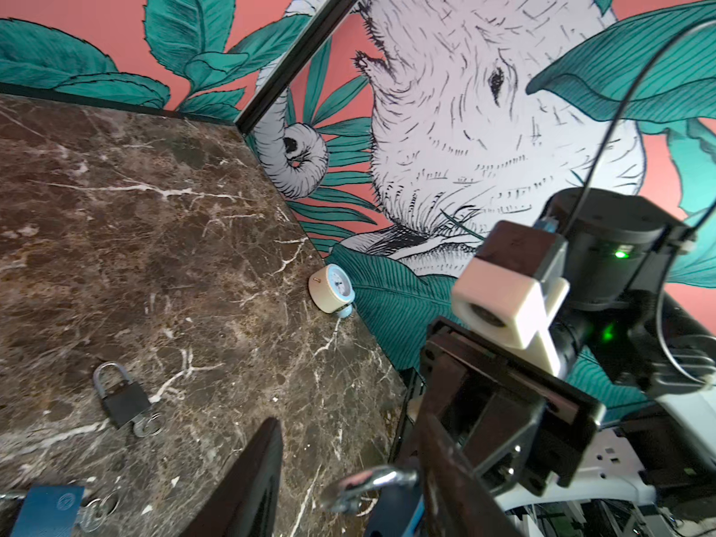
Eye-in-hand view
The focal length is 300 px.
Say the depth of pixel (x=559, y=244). In camera coordinates, pixel (x=559, y=244) has a depth of 13.4 centimeters.
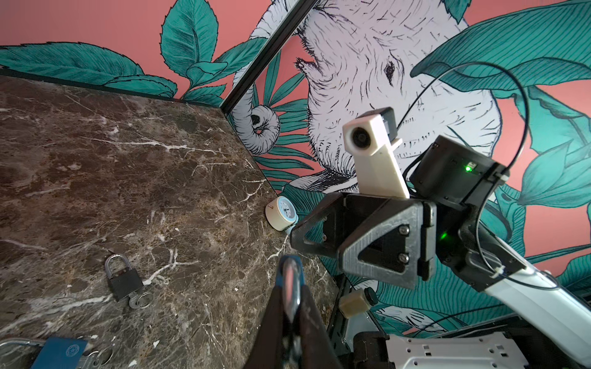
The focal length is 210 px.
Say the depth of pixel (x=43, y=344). In camera coordinates, pixel (x=43, y=344) has a depth of 21.7 centimeters.
